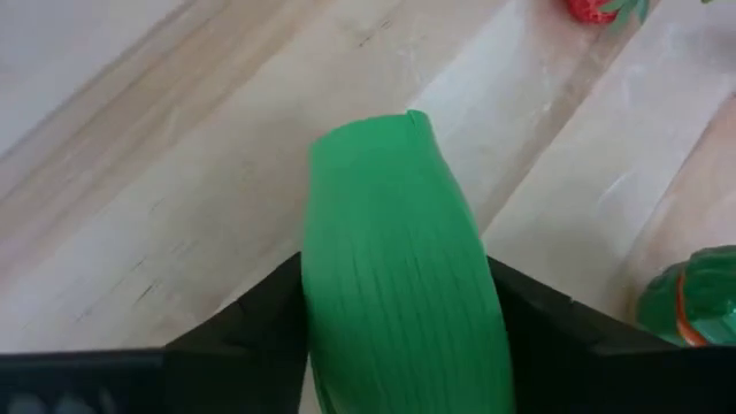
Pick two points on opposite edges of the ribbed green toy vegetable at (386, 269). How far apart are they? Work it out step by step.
Physical span ≈ 3.9 cm
Endpoints: (304, 279), (484, 259)
Apparent span = √((484 - 304)² + (279 - 259)²) = 181 px
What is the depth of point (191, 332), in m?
0.061
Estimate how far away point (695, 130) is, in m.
0.137
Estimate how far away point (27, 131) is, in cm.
10.3
